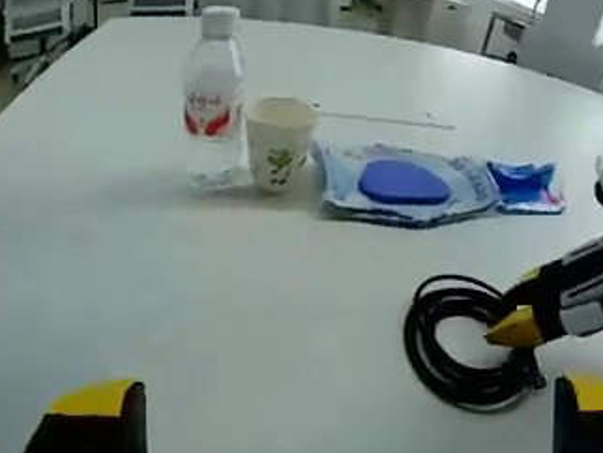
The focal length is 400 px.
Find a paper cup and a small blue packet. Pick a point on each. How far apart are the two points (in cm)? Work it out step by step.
Paper cup: pixel (279, 141), depth ≈ 35.3 cm
Small blue packet: pixel (523, 184), depth ≈ 49.9 cm
Offset in the image plane ≈ 30.0 cm
Depth offset = 49.9 - 35.3 = 14.6 cm
Distance = √(offset in the image plane² + depth offset²) = √(30.0² + 14.6²) = 33.4 cm
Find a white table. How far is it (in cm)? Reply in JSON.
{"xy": [206, 328], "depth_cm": 26.0}
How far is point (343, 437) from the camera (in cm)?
21.9
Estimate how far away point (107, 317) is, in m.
0.243
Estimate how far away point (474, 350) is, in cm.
29.1
